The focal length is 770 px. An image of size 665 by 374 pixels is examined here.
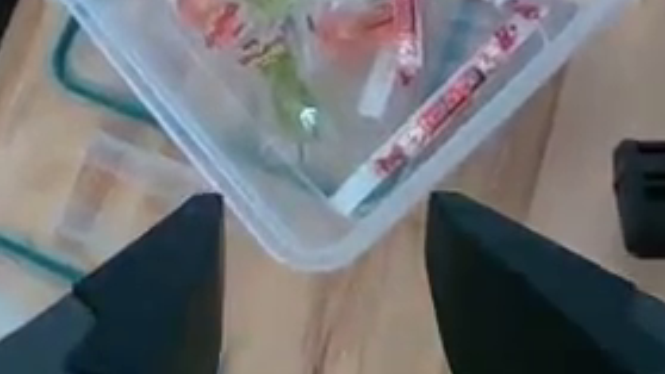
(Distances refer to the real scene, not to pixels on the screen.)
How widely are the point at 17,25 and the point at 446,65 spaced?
27.9 centimetres

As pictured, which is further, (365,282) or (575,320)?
(365,282)

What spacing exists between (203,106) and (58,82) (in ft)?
0.355

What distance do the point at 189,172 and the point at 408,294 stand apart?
13.1 cm

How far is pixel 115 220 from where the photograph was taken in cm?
41.6

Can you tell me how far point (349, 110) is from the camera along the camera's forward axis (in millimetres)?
371

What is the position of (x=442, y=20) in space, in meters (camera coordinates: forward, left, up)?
(0.363, -0.051, 0.079)

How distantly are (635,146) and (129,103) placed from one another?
0.865 feet

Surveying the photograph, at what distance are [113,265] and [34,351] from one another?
0.060 feet

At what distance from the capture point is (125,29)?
1.402 feet

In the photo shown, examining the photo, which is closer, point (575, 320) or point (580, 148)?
point (575, 320)

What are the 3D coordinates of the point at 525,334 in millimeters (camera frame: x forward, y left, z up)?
(81, -19, -14)

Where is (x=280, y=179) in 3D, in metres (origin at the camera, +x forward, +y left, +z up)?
(0.385, 0.027, 0.004)

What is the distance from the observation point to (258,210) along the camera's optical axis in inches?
11.94

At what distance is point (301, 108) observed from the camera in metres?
0.375

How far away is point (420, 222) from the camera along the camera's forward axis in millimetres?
367

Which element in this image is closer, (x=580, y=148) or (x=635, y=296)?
(x=635, y=296)

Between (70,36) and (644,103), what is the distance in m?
0.318

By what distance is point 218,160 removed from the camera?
1.034 ft

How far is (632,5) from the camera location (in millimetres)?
361

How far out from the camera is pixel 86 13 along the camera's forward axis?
34.7 centimetres
